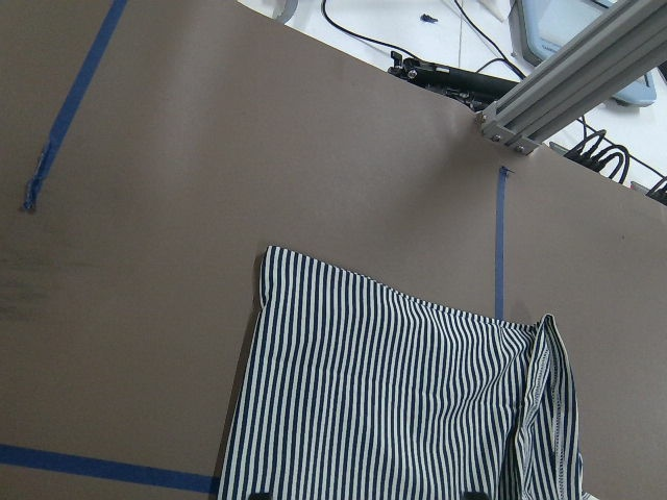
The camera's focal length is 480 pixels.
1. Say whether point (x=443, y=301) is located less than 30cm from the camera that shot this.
Nope
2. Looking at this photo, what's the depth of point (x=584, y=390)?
About 47.4cm
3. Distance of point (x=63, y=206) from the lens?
About 33.1cm
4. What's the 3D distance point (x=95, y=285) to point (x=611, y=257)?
About 53.2cm
